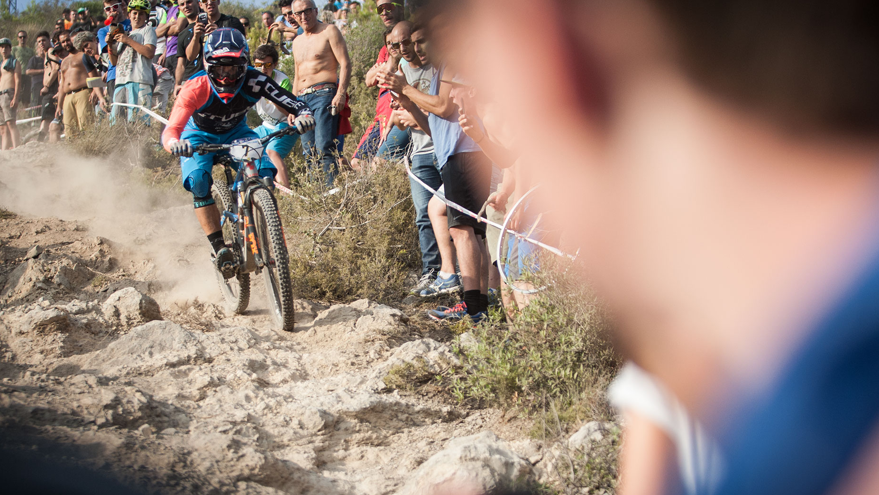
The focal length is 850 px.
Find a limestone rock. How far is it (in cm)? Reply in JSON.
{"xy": [131, 308], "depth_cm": 475.3}
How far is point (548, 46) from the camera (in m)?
1.623
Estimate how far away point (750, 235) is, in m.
1.663
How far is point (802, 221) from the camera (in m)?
1.649
